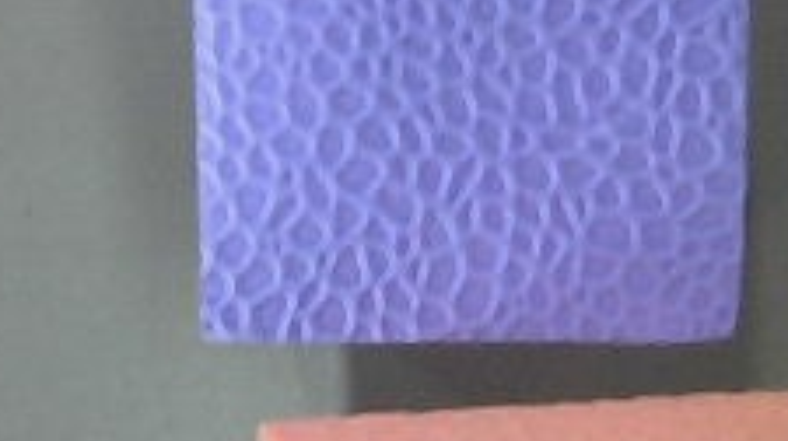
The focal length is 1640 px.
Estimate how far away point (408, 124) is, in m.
0.16
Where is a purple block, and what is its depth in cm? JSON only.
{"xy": [471, 5], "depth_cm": 15.8}
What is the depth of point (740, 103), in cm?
15.9
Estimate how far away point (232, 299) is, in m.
0.16
